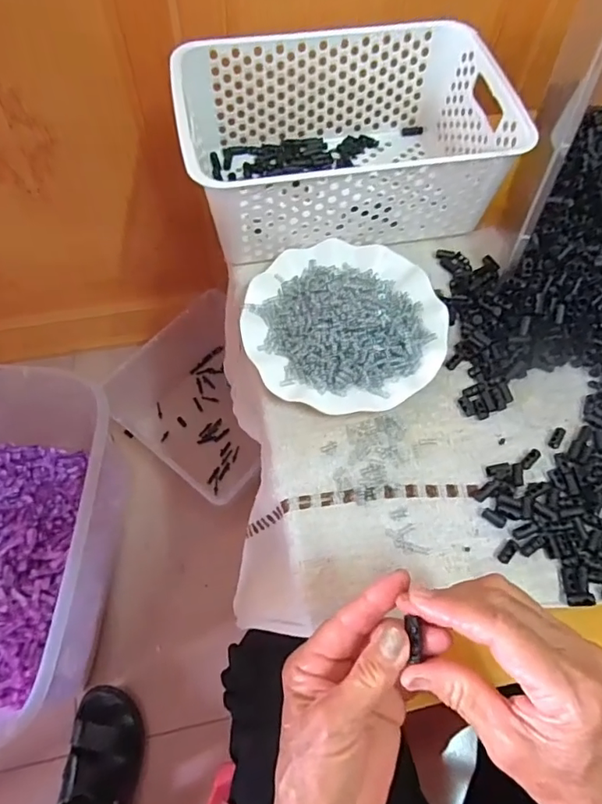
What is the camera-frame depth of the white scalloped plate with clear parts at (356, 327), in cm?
47.2
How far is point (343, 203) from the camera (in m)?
0.473
